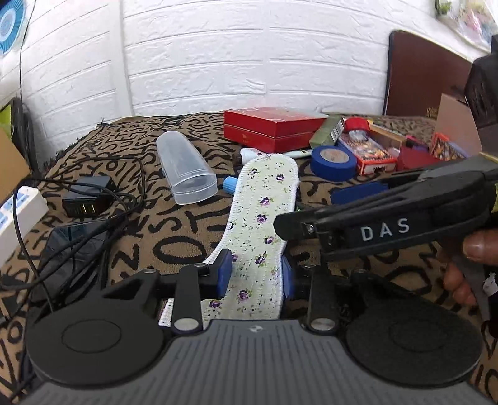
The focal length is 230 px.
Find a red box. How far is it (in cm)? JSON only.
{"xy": [270, 130], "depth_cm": 22.8}
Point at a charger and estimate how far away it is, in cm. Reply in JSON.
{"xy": [78, 206], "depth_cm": 19.1}
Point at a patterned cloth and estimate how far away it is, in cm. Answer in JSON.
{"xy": [168, 236], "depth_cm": 15.5}
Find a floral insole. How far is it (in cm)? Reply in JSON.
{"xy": [268, 180], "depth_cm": 16.3}
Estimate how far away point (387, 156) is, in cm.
23.2
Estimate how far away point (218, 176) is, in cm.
21.9
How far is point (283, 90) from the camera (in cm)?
43.1
